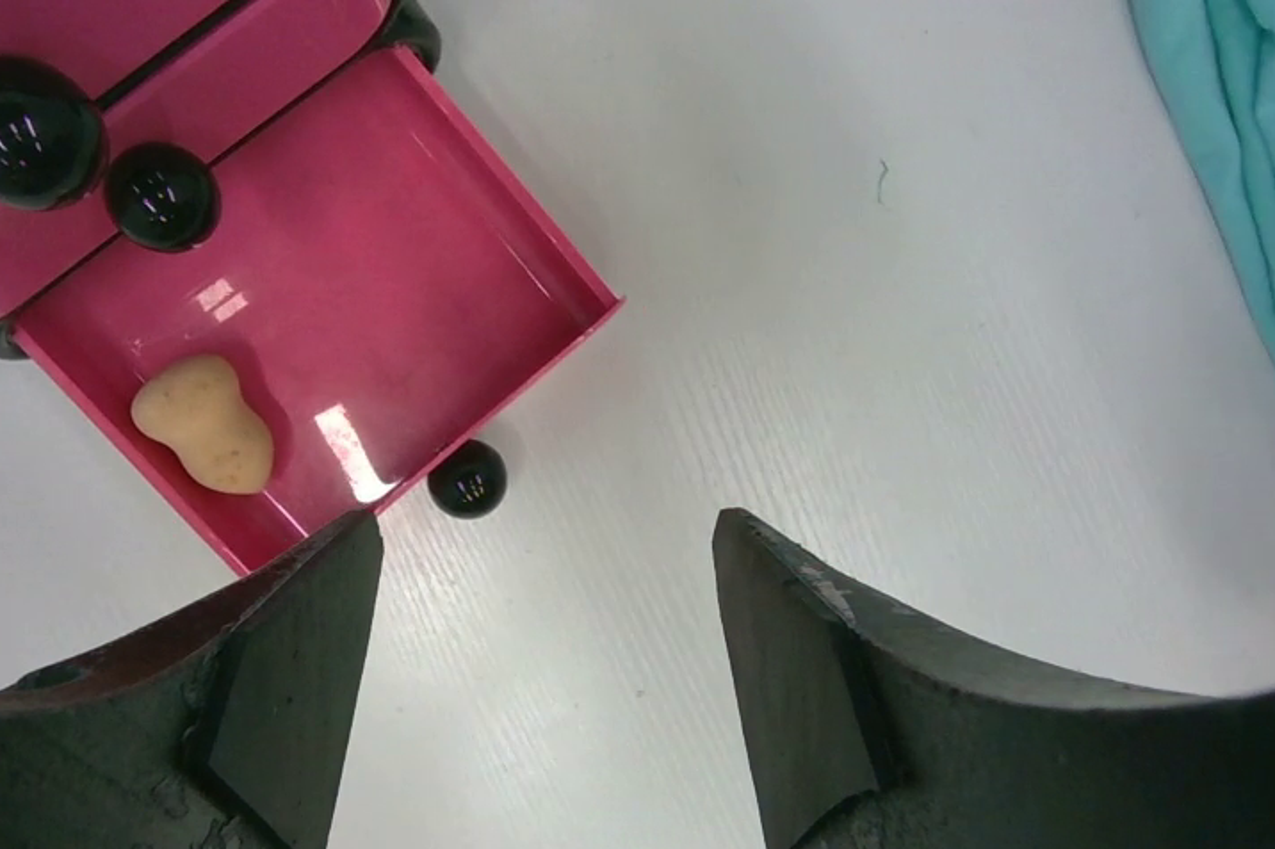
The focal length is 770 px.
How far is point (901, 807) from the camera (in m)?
0.07
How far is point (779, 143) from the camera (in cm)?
30.7
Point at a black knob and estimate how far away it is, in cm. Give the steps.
Pixel: (22, 134)
Endpoints: (20, 57), (20, 207)
Size in pixels = 207 - 57 = 150 px
Real size ≈ 3.0 cm
Distance from the camera = focal length · real size / size in pixels = 770 · 3.0 / 150 = 15.4 cm
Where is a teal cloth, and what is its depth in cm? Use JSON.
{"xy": [1217, 43], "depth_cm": 29.4}
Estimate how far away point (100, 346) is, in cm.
29.5
